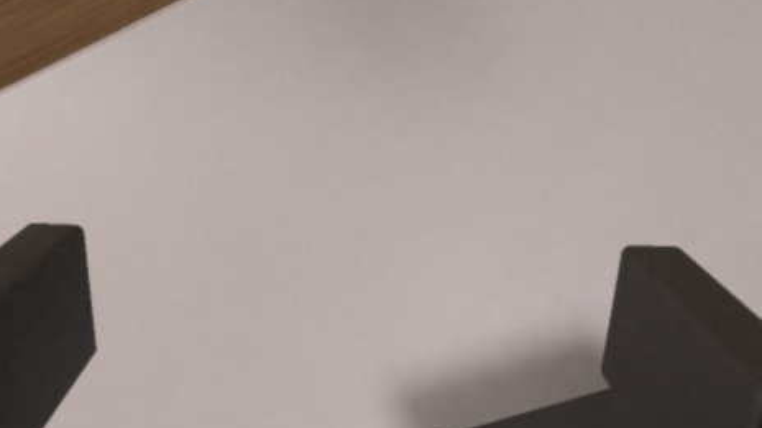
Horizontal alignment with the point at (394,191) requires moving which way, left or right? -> Right.
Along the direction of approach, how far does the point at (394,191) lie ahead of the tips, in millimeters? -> 81 mm.
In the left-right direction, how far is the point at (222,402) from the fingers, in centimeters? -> 4.0 cm to the left.
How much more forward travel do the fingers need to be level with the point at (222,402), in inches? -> 2.8 in.
